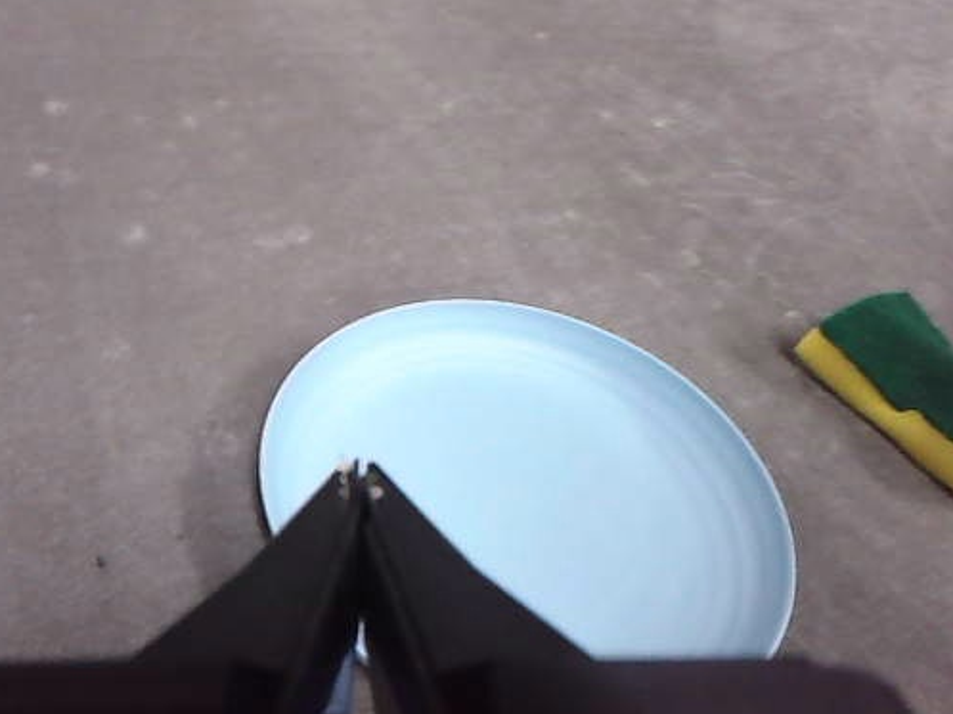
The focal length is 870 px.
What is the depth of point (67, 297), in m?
0.420
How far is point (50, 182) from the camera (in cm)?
49.3
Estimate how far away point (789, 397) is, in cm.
43.4
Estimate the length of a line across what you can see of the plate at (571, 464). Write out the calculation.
Real size ≈ 20.7 cm
Edge pixels: (292, 372), (793, 569)
Size in the image = √((793 - 292)² + (569 - 372)²) = 538 px
